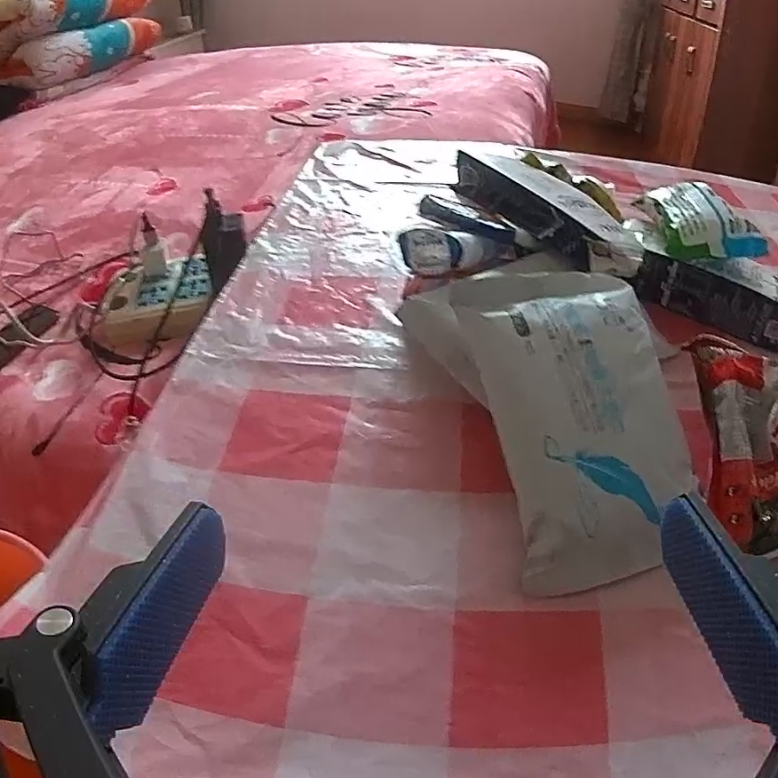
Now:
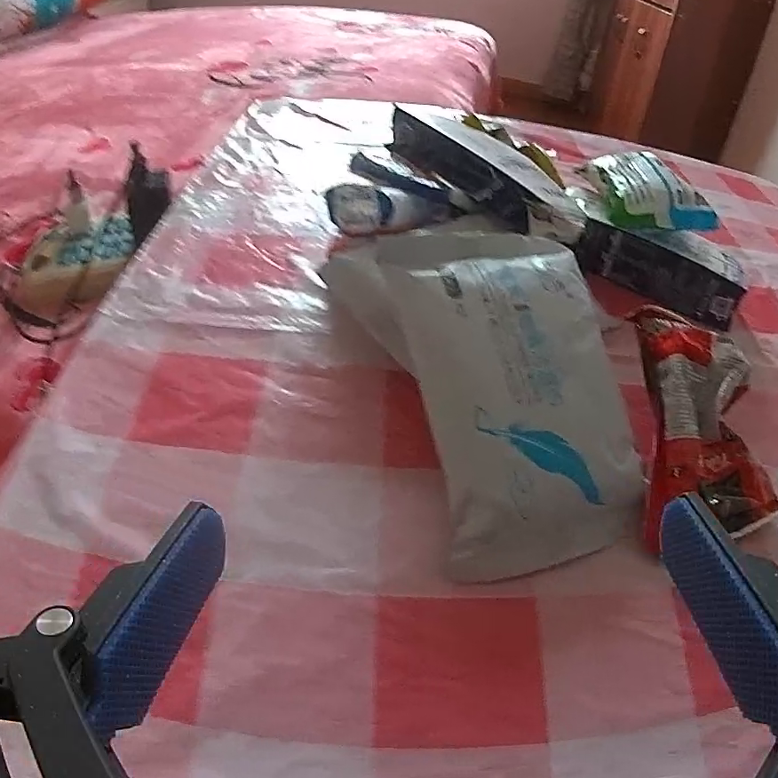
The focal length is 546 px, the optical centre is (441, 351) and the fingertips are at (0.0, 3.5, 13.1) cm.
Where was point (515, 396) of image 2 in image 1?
[581, 424]
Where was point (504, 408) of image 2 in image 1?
[570, 436]
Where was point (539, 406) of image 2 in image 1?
[603, 433]
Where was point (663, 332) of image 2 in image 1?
[718, 360]
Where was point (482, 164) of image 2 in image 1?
[543, 204]
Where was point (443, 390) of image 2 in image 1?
[514, 420]
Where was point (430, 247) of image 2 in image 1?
[499, 288]
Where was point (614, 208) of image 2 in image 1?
[669, 240]
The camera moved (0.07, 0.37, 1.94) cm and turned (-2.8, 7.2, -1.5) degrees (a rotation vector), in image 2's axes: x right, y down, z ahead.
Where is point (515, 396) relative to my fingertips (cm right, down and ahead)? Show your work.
In image 1: (581, 424)
Lens distortion: small
With the camera's turn undone = (581, 424) rotated by (2.8, -7.2, 1.5) degrees = (508, 398)
Shift in x = 508 - 515 = -7 px, too small to triangulate
Depth: about 20.1 cm
Right of the camera = (x - centre x) * depth / focal length = (515 - 441) * 20.1 / 546 = 2.7 cm
Down from the camera = (y - centre y) * depth / focal length = (396 - 351) * 20.1 / 546 = 1.7 cm
From the fingertips = (right, down, depth) - fingertips = (2.7, 1.7, 20.1) - (0.0, 3.5, 13.1) = (2.7, -1.8, 7.0) cm
Is that point where the fingertips would close? no
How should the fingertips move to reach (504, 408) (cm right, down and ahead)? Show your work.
In image 1: (570, 436)
Lens distortion: small
With the camera's turn undone = (570, 436) rotated by (2.8, -7.2, 1.5) degrees = (497, 410)
Shift in x = 497 - 504 = -7 px, too small to triangulate
Depth: about 19.8 cm
Right of the camera = (x - centre x) * depth / focal length = (504 - 441) * 19.8 / 546 = 2.3 cm
Down from the camera = (y - centre y) * depth / focal length = (408 - 351) * 19.8 / 546 = 2.1 cm
From the fingertips = (right, down, depth) - fingertips = (2.3, 2.1, 19.8) - (0.0, 3.5, 13.1) = (2.3, -1.4, 6.7) cm
Is that point where the fingertips would close? no
